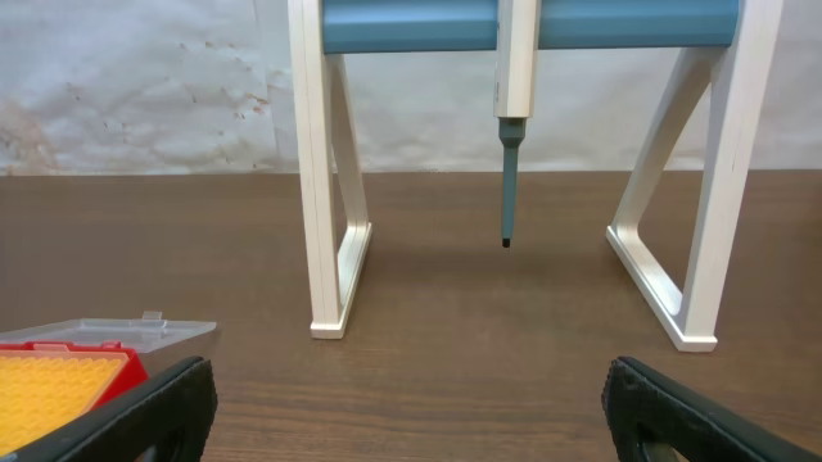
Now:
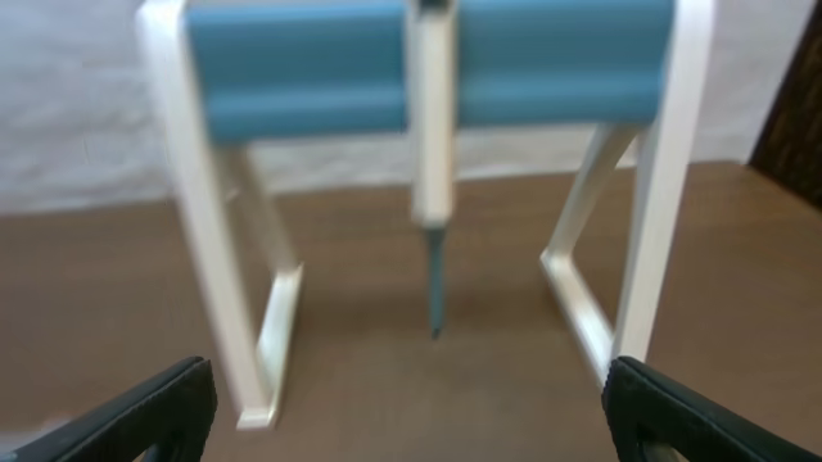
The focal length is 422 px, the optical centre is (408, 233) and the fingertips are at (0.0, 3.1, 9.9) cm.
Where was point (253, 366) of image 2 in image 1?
[334, 278]
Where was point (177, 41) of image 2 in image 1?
out of view
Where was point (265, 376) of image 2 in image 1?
[339, 294]
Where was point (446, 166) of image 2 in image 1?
[529, 70]
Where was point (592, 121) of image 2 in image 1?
[670, 44]
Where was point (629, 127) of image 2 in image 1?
[704, 66]
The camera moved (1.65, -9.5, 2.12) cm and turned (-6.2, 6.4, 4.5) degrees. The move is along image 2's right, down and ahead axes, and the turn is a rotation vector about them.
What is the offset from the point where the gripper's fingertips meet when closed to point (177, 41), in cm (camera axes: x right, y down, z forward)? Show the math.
In image 1: out of view, so can't triangulate
Depth ≈ 21.6 cm
Right of the camera = (x - centre x) * depth / focal length = (177 - 408) * 21.6 / 422 = -11.8 cm
Down from the camera = (y - centre y) * depth / focal length = (41 - 233) * 21.6 / 422 = -9.8 cm
Offset = (right, down, depth) - fingertips = (-11.8, -9.8, 21.6) - (0.0, 3.1, 9.9) = (-11.8, -12.9, 11.7) cm
Is that point where the fingertips would close? no
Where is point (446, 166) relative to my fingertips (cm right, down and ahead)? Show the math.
In image 1: (529, 70)
Lens distortion: small
Corrected for the turn = (529, 70) rotated by (6.2, -6.4, -4.5) degrees = (469, 12)
Disparity in y = 12 - 166 = -154 px
Pixels from centre = 12 - 233 = -221 px
Depth = (focal length * move down - pixels from centre * move ahead) / disparity = (422 * (-9.5) - (-221) * 2.12) / (-154) = (-4009 - (-468.52)) / (-154) = -3540.48 / (-154) = 23.0 cm
Right of the camera = (x - centre x) * depth / focal length = (446 - 408) * 23.0 / 422 = 2.1 cm
Down from the camera = (y - centre y) * depth / focal length = (166 - 233) * 23.0 / 422 = -3.7 cm
Offset = (right, down, depth) - fingertips = (2.1, -3.7, 23.0) - (0.0, 3.1, 9.9) = (2.1, -6.8, 13.1) cm
Is that point where the fingertips would close? no
